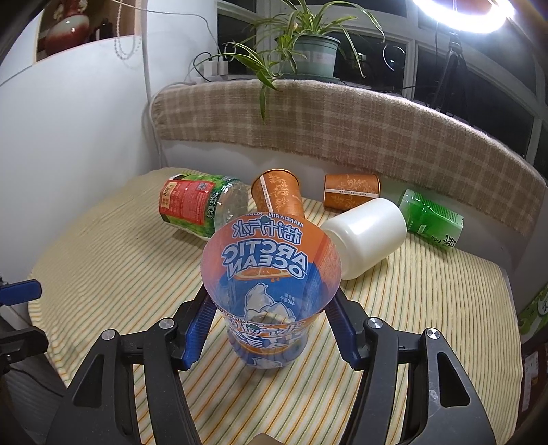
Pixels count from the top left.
pixel (129, 330) camera distance (cm): 16.4
measured depth of pixel (323, 50) (cm): 30.8
camera range to pixel (397, 221) (cm): 20.4
point-to-point distance pixel (129, 330)–pixel (252, 92) (cm): 38.8
greater camera distance (pixel (433, 170), pixel (102, 226)): pixel (102, 226)
camera depth of pixel (168, 383) (cm): 4.4
pixel (397, 221) ↔ pixel (102, 226) distance (cm): 44.5
